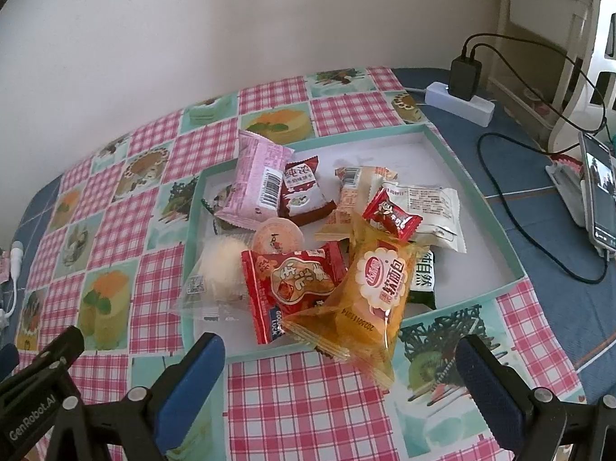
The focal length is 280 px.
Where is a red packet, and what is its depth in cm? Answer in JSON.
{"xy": [381, 211], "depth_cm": 20.1}
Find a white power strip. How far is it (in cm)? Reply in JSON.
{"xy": [477, 111], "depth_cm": 35.9}
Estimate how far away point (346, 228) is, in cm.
24.3
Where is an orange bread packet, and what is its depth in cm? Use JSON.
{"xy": [356, 325], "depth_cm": 15.0}
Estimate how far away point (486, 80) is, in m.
0.489
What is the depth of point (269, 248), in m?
0.228
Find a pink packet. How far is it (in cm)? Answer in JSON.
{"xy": [253, 201], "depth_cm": 24.1}
